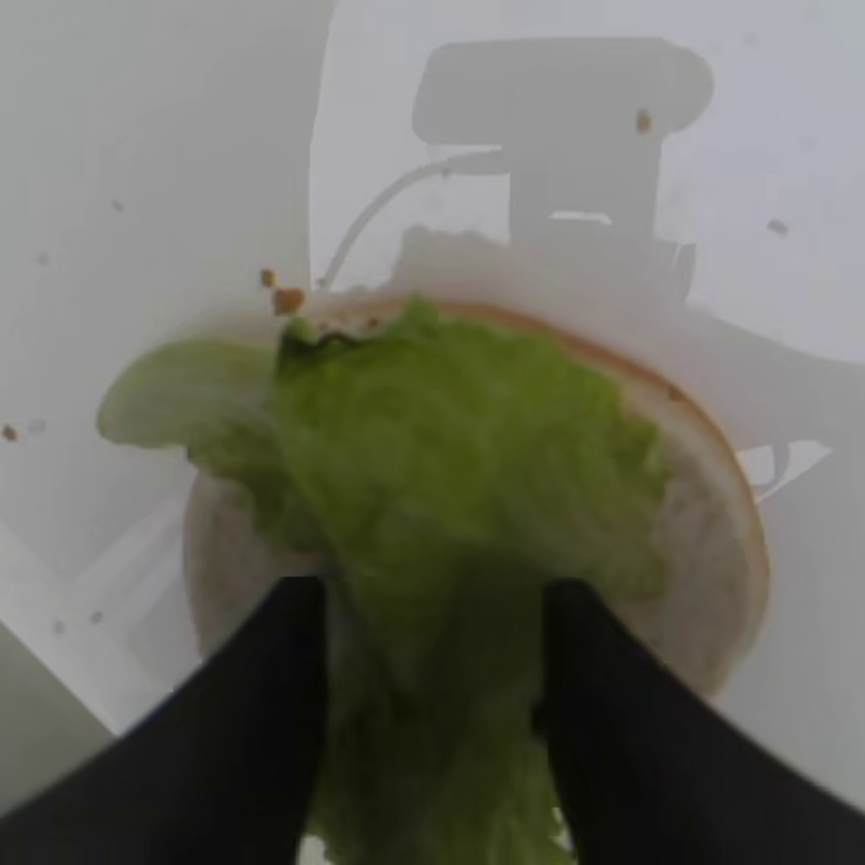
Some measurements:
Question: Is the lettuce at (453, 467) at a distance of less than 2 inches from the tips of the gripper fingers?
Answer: yes

